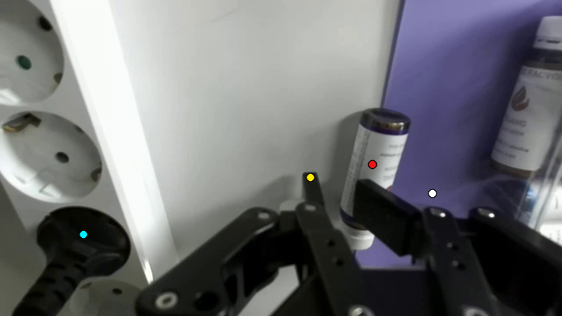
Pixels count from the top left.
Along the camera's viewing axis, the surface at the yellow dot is 16 centimetres out.
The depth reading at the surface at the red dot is 16 centimetres.
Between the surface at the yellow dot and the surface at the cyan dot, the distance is 10 centimetres.
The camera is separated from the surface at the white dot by 20 centimetres.
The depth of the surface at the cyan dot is 14 centimetres.
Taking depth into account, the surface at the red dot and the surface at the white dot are 6 centimetres apart.
